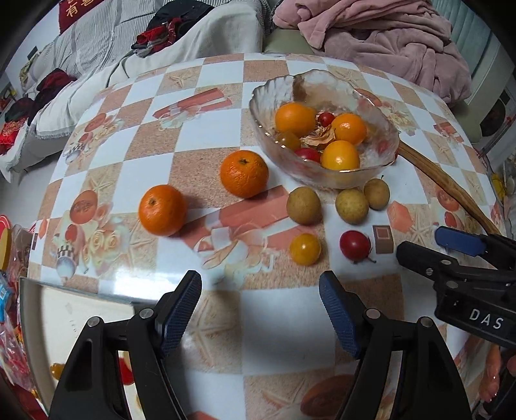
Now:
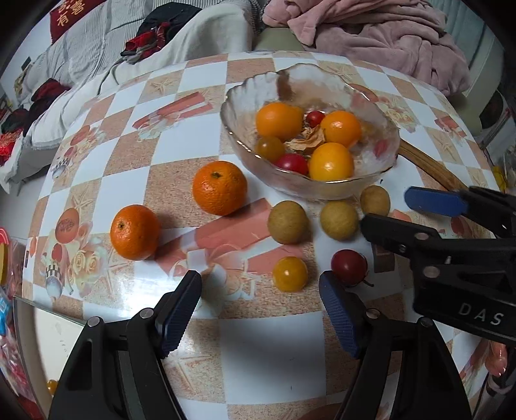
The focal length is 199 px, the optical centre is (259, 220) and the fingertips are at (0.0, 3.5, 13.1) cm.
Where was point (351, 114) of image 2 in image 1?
[357, 117]
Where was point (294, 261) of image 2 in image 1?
[310, 236]
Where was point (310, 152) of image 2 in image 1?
[322, 148]
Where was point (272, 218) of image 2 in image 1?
[291, 200]
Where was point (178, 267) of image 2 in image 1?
[203, 243]
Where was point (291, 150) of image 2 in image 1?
[306, 145]
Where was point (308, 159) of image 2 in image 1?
[321, 153]
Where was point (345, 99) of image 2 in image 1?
[353, 103]
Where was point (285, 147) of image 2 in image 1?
[301, 142]
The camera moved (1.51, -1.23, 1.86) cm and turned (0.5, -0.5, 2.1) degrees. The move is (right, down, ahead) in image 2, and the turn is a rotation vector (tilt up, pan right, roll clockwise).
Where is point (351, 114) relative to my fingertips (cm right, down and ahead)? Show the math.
Same point in image 1: (357, 117)
Lens distortion: too large to triangulate
Estimated depth ~ 13.2 cm
Right of the camera ~ 7.3 cm
Down from the camera ~ -8.5 cm
From the fingertips = (right, down, depth) - fingertips = (7.3, -8.5, 13.2) - (0.0, 3.5, 13.1) = (7.3, -12.0, 0.1) cm
Is that point where the fingertips would close? no
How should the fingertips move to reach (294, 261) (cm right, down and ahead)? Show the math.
Same point in image 1: (310, 236)
Lens distortion: small
Without the rotation = (310, 236) rotated by (-0.5, 0.5, -2.1) degrees = (312, 236)
Shift in y = 236 - 261 = -25 px
Pixels from centre = 236 - 220 = 16 px
Depth = (focal length * move down - pixels from centre * move ahead) / shift = (199 * (-1.23) - 16 * 1.86) / (-25) = (-244.77 - 29.76) / (-25) = -274.53 / (-25) = 11.0 cm
Right of the camera = (x - centre x) * depth / focal length = (294 - 259) * 11.0 / 199 = 1.9 cm
Down from the camera = (y - centre y) * depth / focal length = (261 - 220) * 11.0 / 199 = 2.3 cm
From the fingertips = (right, down, depth) - fingertips = (1.9, 2.3, 11.0) - (0.0, 3.5, 13.1) = (1.9, -1.2, -2.1) cm
Is that point where the fingertips would close? maybe
